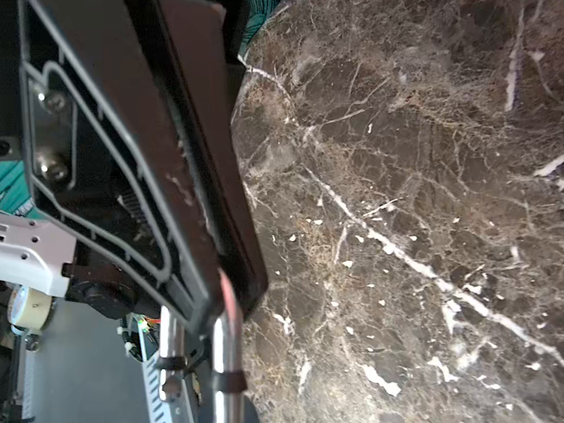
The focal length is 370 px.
At what distance from the camera does the shackle near (x=226, y=356) appear? [inches] The camera is 3 in from the shackle near (x=226, y=356).
For the log: distance between the spot at pixel (x=348, y=4) and the shackle near (x=226, y=356)? [inches] roughly 19 in
Please report the distance between the lens and the spot at pixel (x=233, y=171). [inches] About 3 in.
which one closer to camera, the spot at pixel (x=528, y=220) or the spot at pixel (x=348, y=4)? Looks like the spot at pixel (x=528, y=220).
What's the 3D distance the spot at pixel (x=528, y=220) to the spot at pixel (x=278, y=45)? [inches] My estimate is 15 in.
